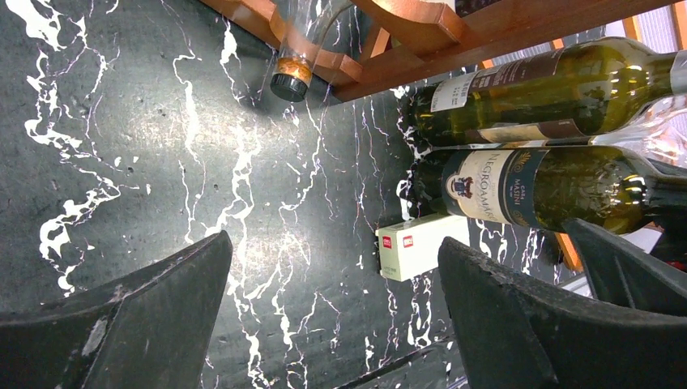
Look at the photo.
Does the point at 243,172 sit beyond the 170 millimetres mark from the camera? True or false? true
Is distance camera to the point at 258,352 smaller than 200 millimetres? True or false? false
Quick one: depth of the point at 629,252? about 227 millimetres
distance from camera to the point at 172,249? about 280 millimetres
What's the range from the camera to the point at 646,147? about 310 millimetres
